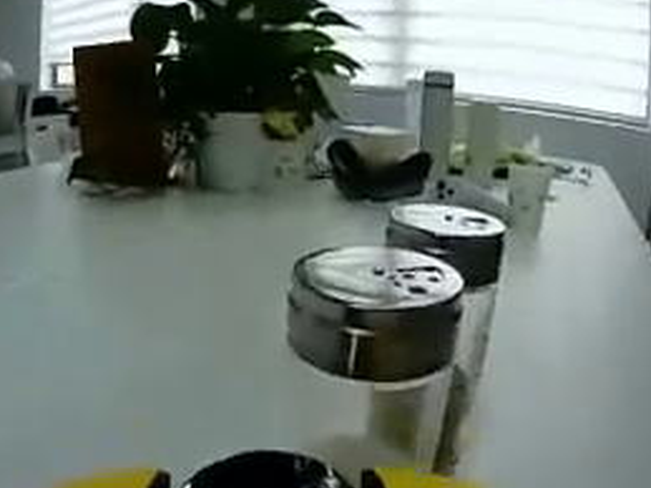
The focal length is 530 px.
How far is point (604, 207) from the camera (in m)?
0.857
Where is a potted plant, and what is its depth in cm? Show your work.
Position in the image: (245, 59)
Edges: (161, 107), (332, 42)
Size in pixels = √((332 - 161)² + (107 - 42)²) = 183 px
Real size ≈ 29.7 cm
Depth = focal length × real size / size in pixels = 530 × 29.7 / 183 = 86.0 cm
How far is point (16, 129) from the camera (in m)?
2.365
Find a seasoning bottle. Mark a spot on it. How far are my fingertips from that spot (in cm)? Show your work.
Where the fingertips would meet: at (261, 443), depth ≈ 12.4 cm
Seasoning bottle: at (373, 310), depth ≈ 13.4 cm
Forward = object depth - fingertip depth = 13.4 - 12.4 = 1.0 cm
Right of the fingertips ≈ 2.9 cm
Down from the fingertips ≈ -3.2 cm
Distance = √(forward² + right² + down²) = √(1.0² + 2.9² + (-3.2)²) = 4.4 cm
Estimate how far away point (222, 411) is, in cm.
28.2
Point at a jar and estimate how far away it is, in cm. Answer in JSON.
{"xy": [458, 235], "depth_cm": 20.2}
